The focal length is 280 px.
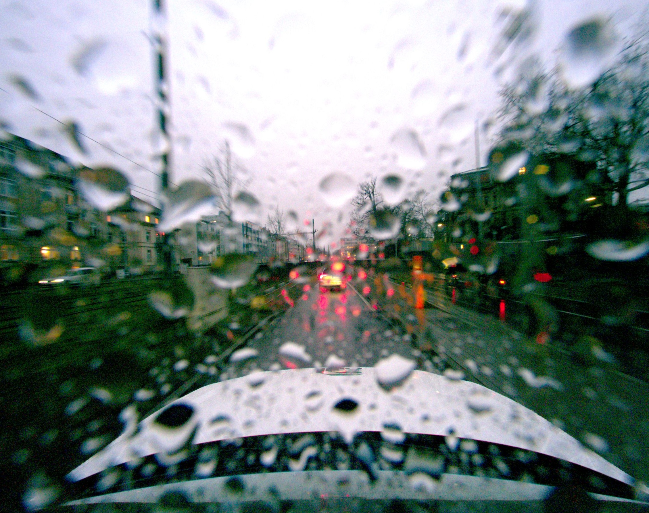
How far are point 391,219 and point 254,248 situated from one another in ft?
106

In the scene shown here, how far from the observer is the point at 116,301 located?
40.9 feet

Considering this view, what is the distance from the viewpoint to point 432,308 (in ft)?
25.2

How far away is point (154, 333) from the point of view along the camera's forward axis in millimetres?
6100

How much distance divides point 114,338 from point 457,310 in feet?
25.7

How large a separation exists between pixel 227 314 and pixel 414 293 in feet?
17.9

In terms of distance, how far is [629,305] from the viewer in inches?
289

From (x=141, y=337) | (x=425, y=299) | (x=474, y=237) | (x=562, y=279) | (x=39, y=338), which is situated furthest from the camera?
(x=474, y=237)

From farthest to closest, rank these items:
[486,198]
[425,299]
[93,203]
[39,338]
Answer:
[486,198], [93,203], [425,299], [39,338]

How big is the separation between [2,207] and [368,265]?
41.9 m

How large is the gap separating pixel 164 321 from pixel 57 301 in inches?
400

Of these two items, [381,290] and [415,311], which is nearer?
[415,311]

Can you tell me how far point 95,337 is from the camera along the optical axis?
589cm

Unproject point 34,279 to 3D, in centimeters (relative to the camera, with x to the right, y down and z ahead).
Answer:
(-3523, 272, 3538)

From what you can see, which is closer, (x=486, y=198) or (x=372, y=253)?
(x=486, y=198)

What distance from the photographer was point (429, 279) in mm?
8527

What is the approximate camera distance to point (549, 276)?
13997 mm

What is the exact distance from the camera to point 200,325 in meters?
6.24

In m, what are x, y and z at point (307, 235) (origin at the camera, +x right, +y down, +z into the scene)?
(-2.42, -3.07, 40.97)

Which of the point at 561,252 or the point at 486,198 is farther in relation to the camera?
the point at 486,198

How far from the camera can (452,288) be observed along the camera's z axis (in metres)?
16.4

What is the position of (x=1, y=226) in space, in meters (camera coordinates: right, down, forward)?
(-36.22, -3.28, 32.92)

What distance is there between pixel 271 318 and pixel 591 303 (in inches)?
382
